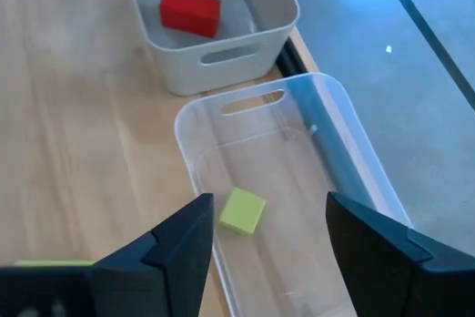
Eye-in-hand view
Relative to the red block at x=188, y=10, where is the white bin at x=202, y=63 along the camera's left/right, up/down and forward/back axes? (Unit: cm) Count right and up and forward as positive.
2.3, -7.4, -5.4

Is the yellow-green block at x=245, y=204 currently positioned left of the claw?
Yes.

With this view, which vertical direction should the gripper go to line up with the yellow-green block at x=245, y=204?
down

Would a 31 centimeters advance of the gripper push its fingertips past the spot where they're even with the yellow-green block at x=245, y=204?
Yes.

